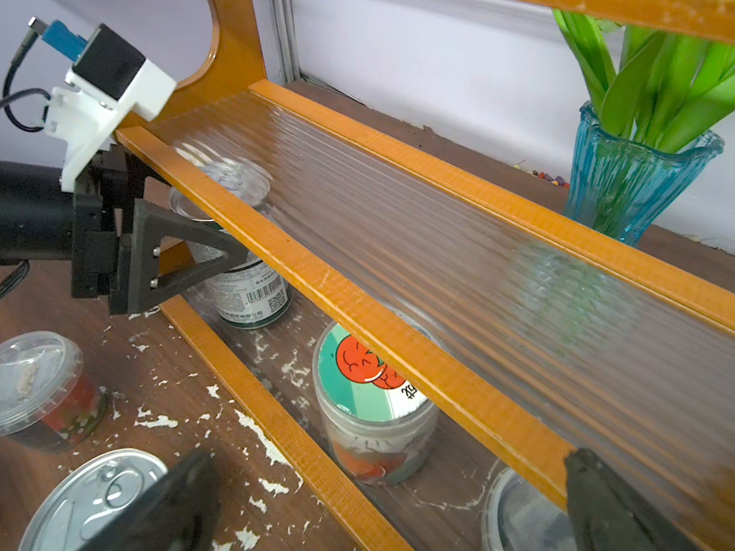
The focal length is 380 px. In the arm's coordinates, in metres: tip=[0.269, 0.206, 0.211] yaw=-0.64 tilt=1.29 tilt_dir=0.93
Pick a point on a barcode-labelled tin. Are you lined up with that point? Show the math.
Barcode-labelled tin: at (248, 293)
Spot straight below the gripper: below the picture
Error right in the picture ~ -0.114 m
Error up in the picture ~ 0.177 m
Picture right, in the arm's axes = (cos(yaw), sin(yaw)) = (cos(-0.64), sin(-0.64)) = (0.802, -0.597)
Picture up, in the arm's axes = (-sin(yaw), cos(yaw)) = (0.597, 0.802)
Move = error right * picture right + error up * picture up = -0.114 * (0.802, -0.597) + 0.177 * (0.597, 0.802) = (0.014, 0.210) m
Target = tip + move = (0.269, 0.206) + (0.014, 0.210) = (0.283, 0.416) m
Length of the move = sqrt(0.014**2 + 0.210**2) = 0.210 m
Lined up (within 0.02 m)? 0.210 >= 0.02, so no
